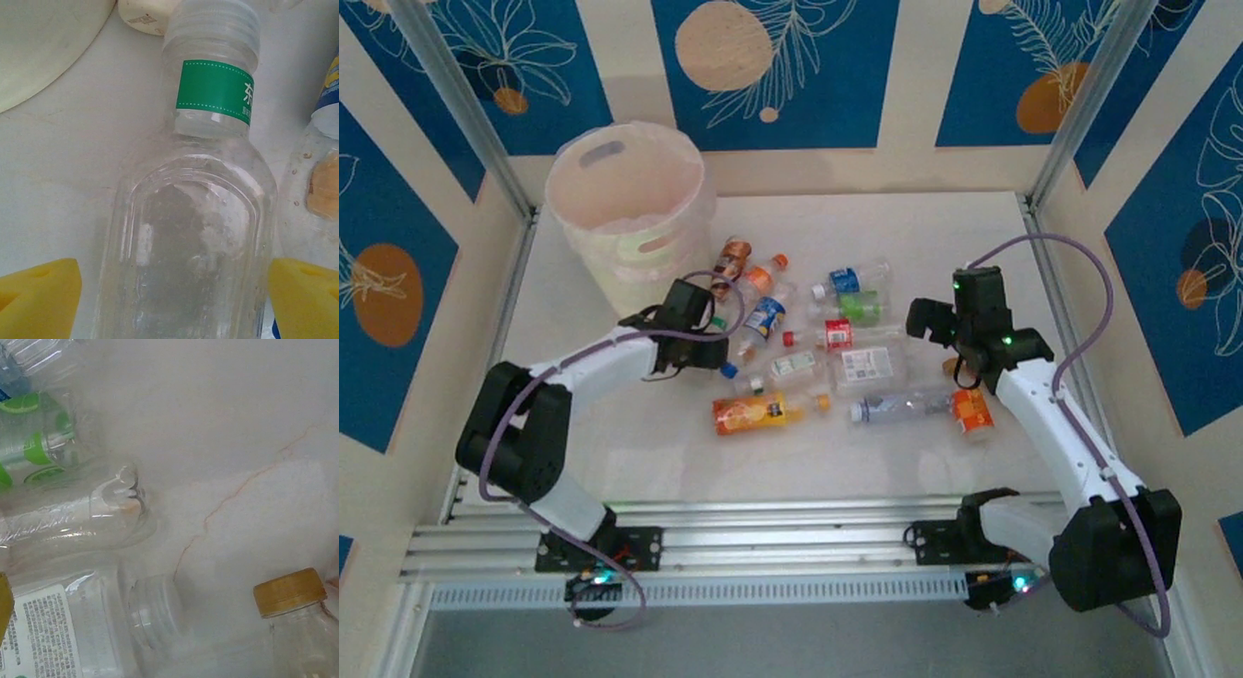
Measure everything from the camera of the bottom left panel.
**Question:** Find the gripper-frame vertical offset from the pointing axis to the gold-cap bottle near (288, 592).
**Answer:** down by 0.084 metres

**Question:** If the end effector travels 0.04 metres straight along where it's pointed, does it stop short of the gold-cap bottle near (288, 592)?
**Answer:** yes

**Question:** Is the gold-cap bottle near (288, 592) on the left or right of the gripper as seen in the photo?
**Answer:** right

